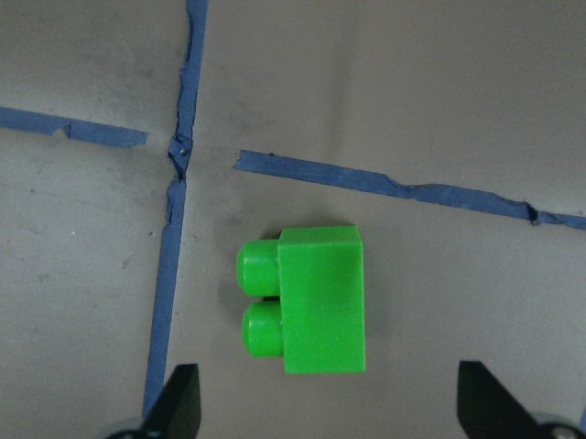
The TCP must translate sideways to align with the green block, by 5 mm left.
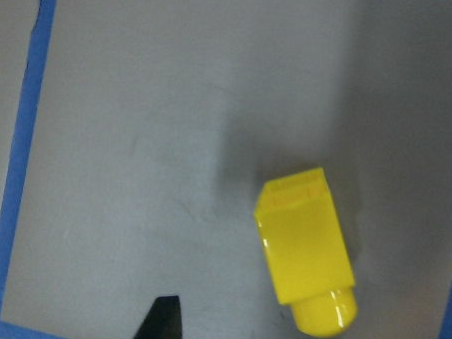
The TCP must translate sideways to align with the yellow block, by 10 mm left.
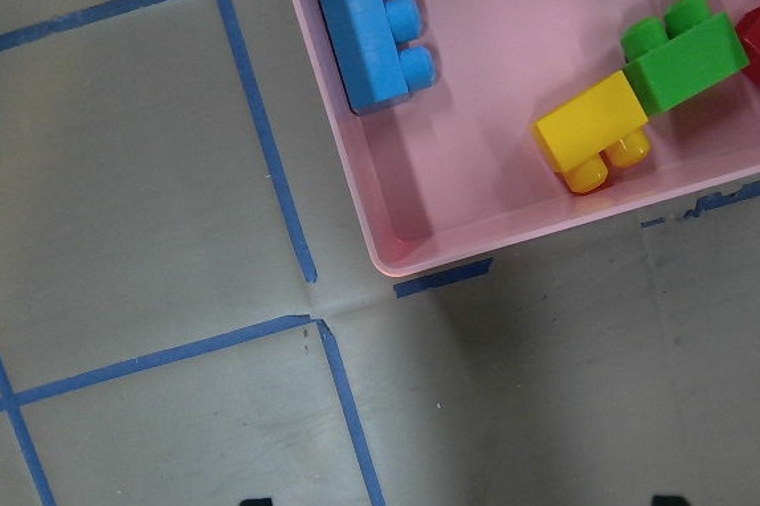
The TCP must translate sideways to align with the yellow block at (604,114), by 105 mm right.
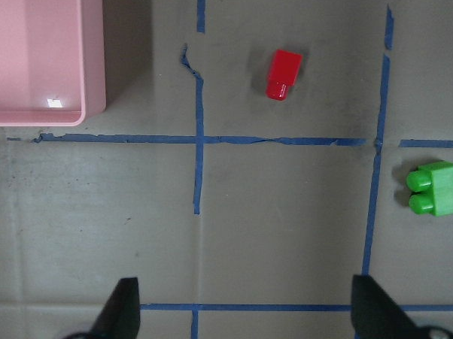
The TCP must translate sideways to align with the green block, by 262 mm right.
